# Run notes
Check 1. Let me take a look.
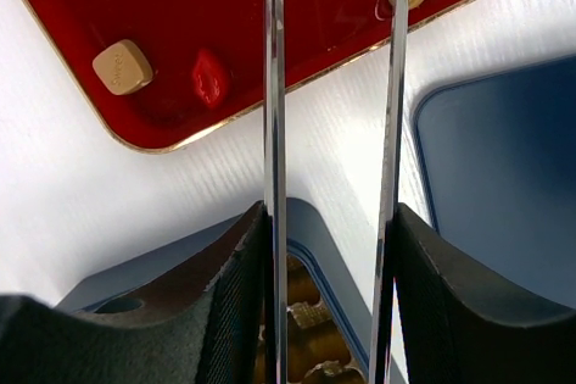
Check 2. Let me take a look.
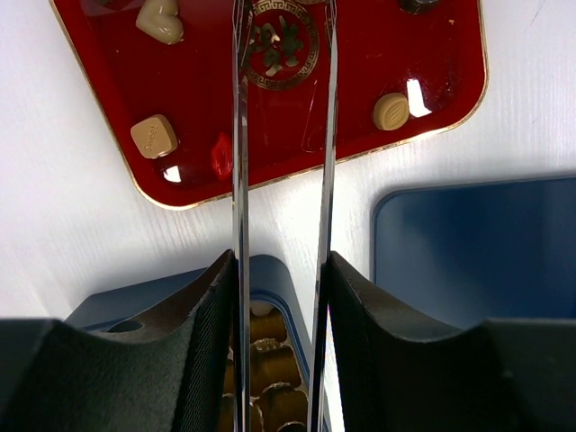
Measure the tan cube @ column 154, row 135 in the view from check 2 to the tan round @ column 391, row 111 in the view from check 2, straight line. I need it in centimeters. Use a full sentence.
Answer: The tan round @ column 391, row 111 in the view from check 2 lies at a distance from the tan cube @ column 154, row 135 in the view from check 2 of about 15.7 centimetres.
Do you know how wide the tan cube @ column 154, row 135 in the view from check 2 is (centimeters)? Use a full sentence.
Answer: A grasp on the tan cube @ column 154, row 135 in the view from check 2 requires a jaw opening of about 2.7 centimetres.
